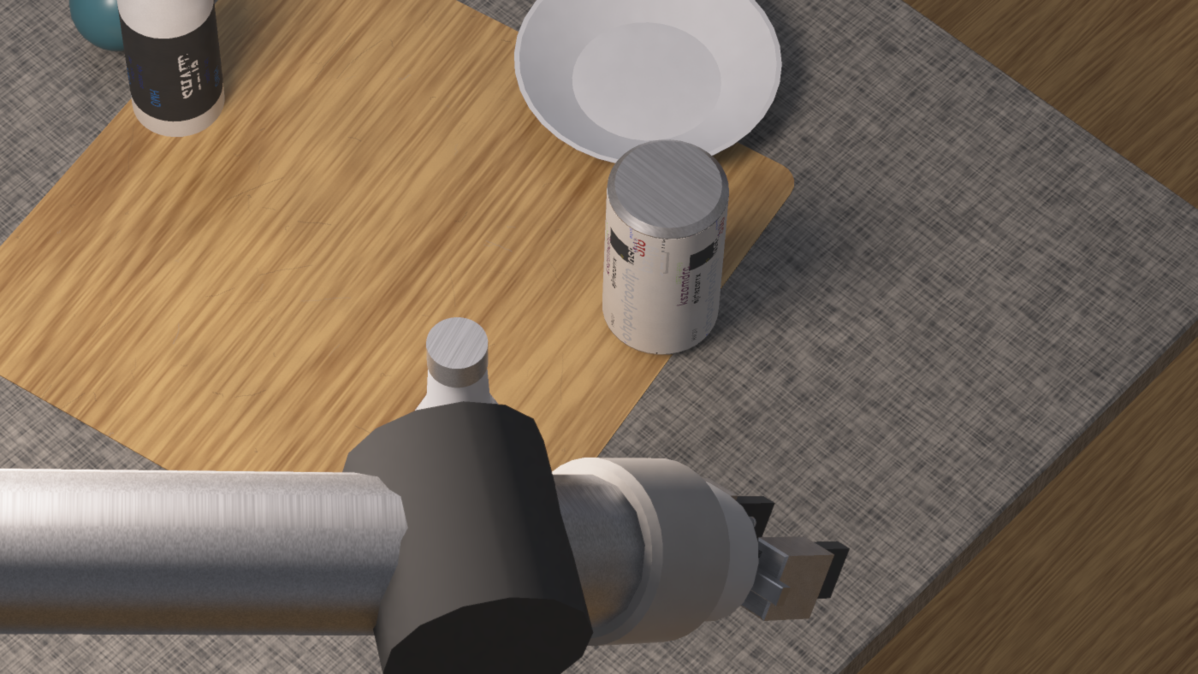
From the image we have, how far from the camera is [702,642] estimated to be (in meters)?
1.870

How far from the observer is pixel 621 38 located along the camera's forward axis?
6.855 feet

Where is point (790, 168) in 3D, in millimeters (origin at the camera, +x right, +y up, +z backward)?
(112, 98, -2045)

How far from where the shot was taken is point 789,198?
2.033 m

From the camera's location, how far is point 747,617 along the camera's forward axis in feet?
6.164

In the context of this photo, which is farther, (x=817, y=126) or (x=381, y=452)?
(x=817, y=126)

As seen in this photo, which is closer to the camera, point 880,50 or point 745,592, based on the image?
point 745,592

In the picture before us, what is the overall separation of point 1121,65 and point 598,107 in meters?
1.053

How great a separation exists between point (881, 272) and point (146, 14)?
44.3cm

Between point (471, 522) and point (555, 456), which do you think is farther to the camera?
point (555, 456)

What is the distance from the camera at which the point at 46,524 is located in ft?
4.149

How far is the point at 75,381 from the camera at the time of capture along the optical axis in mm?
1951

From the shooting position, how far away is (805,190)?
2.037 meters

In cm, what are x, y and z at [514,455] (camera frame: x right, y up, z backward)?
(-3.1, -4.4, -130.3)

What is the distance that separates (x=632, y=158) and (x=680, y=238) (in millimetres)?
55

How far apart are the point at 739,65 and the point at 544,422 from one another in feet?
0.888

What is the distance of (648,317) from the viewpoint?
1.935 metres
